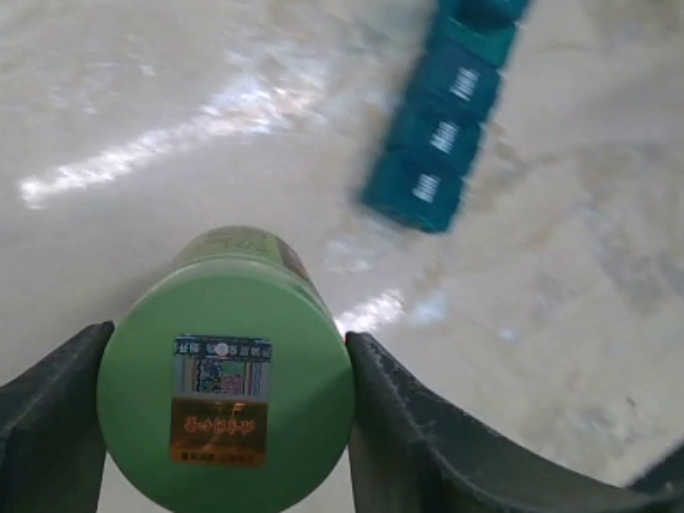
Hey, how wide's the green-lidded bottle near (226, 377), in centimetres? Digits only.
4.8
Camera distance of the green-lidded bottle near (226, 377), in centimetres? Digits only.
12.4
